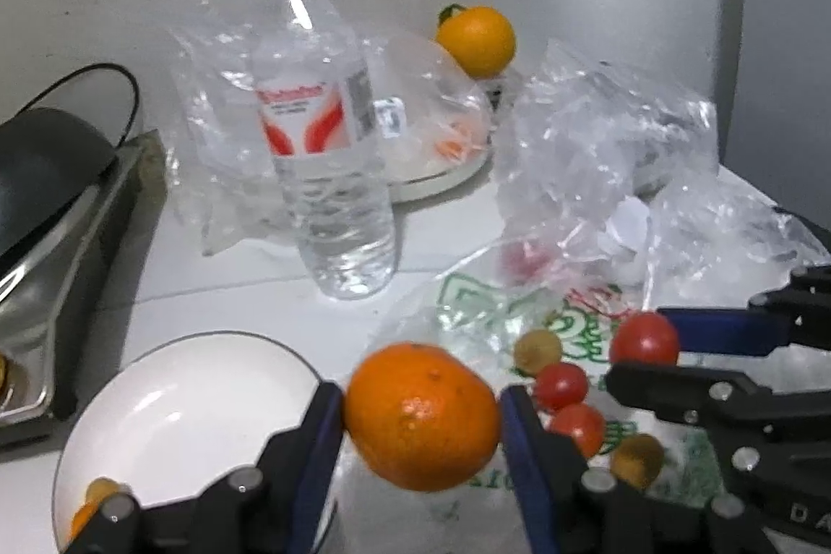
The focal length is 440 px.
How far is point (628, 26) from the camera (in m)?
0.58
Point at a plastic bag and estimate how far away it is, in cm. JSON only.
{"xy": [435, 117], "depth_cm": 36.0}
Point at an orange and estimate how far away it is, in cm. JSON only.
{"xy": [423, 420], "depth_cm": 10.3}
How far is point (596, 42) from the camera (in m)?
0.59
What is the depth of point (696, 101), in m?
0.22
